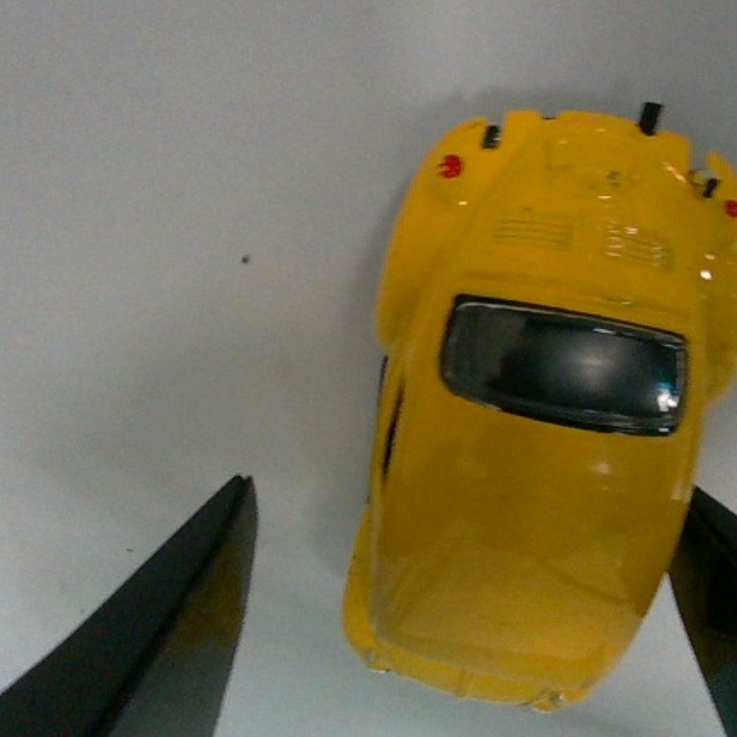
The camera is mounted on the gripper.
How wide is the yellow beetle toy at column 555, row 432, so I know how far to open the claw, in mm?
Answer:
37 millimetres
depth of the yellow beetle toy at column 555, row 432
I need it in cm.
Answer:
7.3 centimetres
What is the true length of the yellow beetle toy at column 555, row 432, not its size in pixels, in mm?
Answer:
82 millimetres
